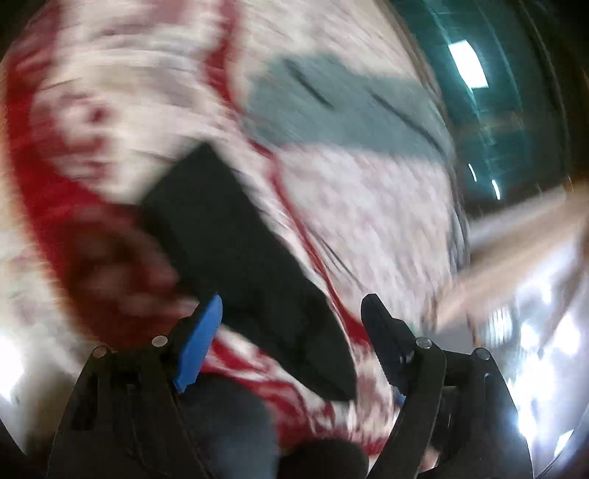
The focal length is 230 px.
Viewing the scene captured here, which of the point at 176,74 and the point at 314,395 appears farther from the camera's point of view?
the point at 314,395

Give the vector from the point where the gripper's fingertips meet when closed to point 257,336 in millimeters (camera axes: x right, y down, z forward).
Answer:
(-37, 70, 100)

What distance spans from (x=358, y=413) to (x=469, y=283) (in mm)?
889

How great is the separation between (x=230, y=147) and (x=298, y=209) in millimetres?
305

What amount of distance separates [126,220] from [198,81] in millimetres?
309

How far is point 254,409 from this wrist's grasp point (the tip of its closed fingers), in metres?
0.141

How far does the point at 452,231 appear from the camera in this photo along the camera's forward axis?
2.561 feet

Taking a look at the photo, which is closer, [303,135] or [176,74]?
[176,74]

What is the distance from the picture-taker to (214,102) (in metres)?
0.322

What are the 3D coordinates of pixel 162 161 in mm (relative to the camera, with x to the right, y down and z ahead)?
(-123, -76, 183)

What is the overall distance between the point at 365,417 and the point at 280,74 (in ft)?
3.104

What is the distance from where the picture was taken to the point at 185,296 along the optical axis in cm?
17.0

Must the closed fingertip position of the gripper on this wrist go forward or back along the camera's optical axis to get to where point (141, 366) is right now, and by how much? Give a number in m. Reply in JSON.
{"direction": "back", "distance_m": 0.074}

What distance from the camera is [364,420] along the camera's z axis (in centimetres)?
47.3

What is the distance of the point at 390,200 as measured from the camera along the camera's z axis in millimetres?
674

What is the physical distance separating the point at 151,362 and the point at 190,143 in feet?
0.778

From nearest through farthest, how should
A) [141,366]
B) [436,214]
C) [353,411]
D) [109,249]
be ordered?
[141,366] → [109,249] → [353,411] → [436,214]

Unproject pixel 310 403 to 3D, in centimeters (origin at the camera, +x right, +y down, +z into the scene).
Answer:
(3.0, 26.0, 29.2)

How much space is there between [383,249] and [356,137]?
1.288 ft

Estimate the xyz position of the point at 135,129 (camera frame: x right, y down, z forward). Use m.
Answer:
(-0.143, -0.101, 0.153)

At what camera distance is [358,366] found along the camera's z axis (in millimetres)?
641

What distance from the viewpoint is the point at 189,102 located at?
0.243 metres

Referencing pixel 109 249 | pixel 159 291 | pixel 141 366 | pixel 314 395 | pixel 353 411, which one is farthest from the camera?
pixel 353 411

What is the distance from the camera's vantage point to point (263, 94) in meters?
0.458

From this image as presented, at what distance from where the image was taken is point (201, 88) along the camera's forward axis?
29.5 centimetres

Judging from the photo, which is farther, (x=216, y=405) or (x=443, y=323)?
(x=443, y=323)

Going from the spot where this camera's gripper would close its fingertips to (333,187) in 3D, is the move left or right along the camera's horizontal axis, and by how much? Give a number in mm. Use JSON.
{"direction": "right", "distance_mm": 113}
